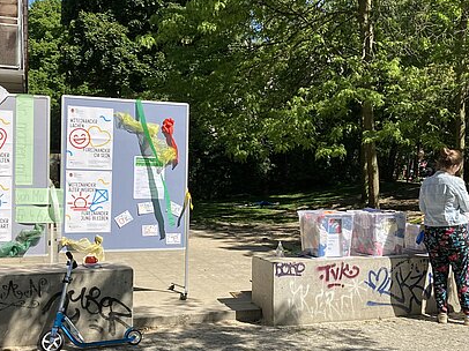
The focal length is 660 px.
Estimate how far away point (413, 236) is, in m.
7.69
